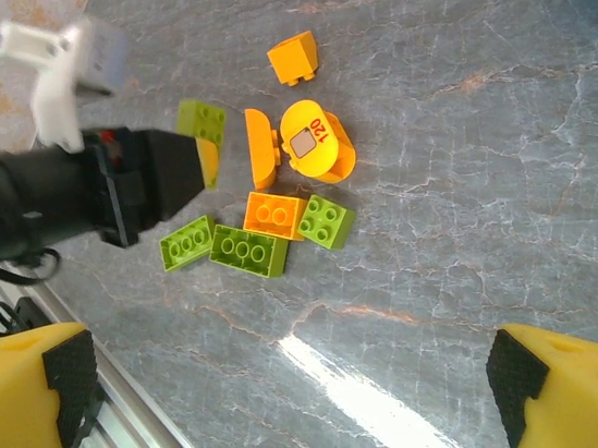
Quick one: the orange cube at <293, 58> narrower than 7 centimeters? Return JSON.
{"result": true}

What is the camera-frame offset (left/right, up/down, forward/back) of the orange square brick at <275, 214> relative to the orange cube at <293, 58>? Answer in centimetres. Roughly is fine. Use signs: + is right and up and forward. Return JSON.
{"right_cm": -1, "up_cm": -13, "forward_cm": -1}

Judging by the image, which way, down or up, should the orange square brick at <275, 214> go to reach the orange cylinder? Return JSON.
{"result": "up"}

